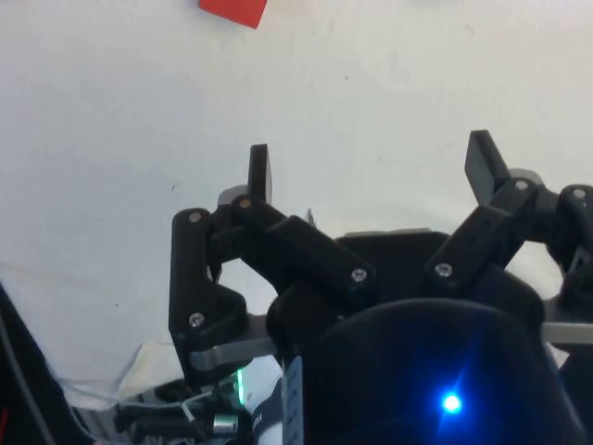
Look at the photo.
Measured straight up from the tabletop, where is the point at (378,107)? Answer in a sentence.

Its height is 0.0 cm.

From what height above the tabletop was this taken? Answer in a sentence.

The camera is at 49.3 cm.

